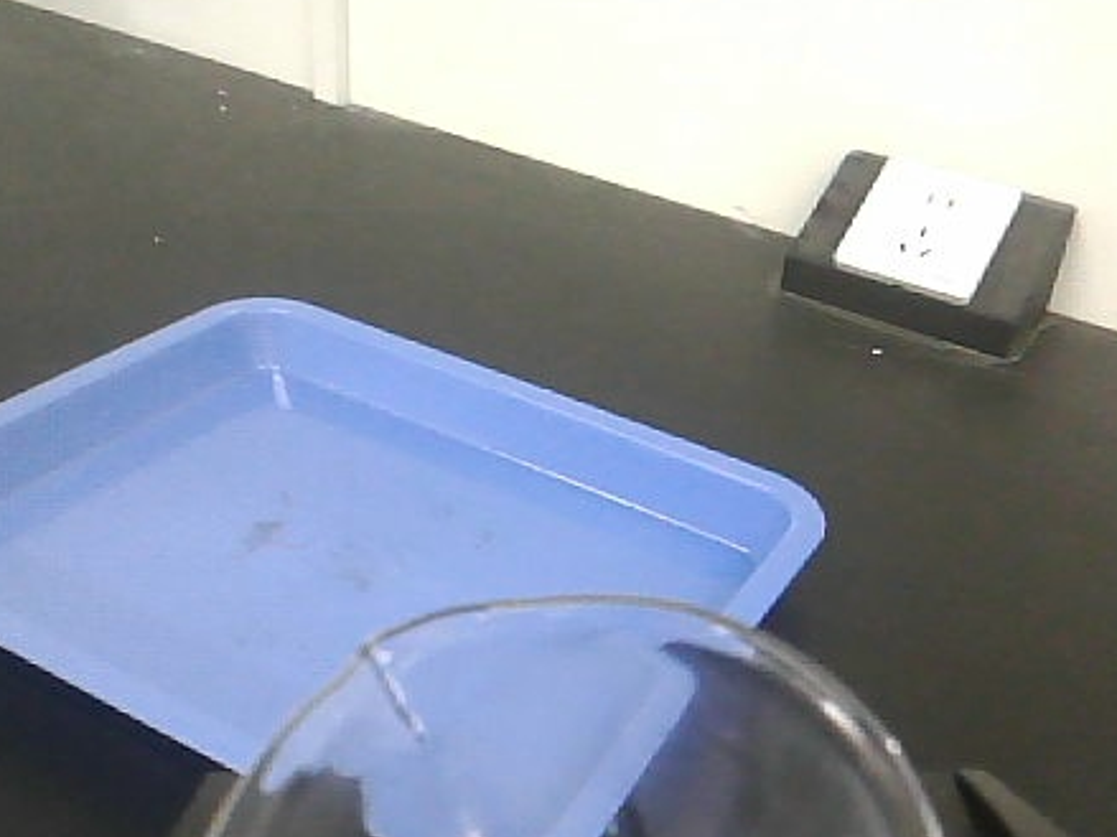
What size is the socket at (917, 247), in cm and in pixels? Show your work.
Real size ≈ 15.1 cm
Edge pixels: (809, 217), (1052, 286)
Apparent size = √((1052 − 809)² + (286 − 217)²) = 253 px
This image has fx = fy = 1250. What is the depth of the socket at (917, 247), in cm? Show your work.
Distance from the camera = focal length × real size / apparent size = 1250 × 15.1 / 253 = 74.6 cm
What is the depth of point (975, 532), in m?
0.586
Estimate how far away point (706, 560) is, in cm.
54.2
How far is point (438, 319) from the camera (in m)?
0.714
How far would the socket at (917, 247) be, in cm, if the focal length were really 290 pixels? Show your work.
Distance from the camera = focal length × real size / apparent size = 290 × 15.1 / 253 = 17.3 cm
